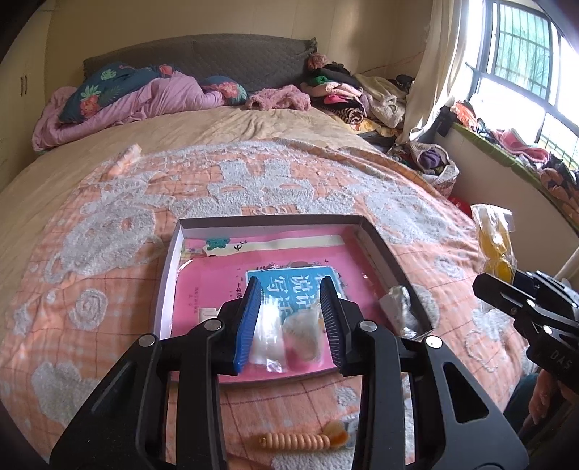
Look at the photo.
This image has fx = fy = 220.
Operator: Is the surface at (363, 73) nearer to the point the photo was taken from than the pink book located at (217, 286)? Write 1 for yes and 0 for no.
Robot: 0
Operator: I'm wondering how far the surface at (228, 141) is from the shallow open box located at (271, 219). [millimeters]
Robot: approx 480 millimeters
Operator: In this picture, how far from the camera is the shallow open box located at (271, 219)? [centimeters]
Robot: 33.7 centimeters from the camera.
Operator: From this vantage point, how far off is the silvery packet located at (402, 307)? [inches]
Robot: 9.1 inches from the camera.
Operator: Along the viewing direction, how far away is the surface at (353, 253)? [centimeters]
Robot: It's 34.2 centimeters away.
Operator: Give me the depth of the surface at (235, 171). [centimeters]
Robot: Maybe 51.0 centimeters.
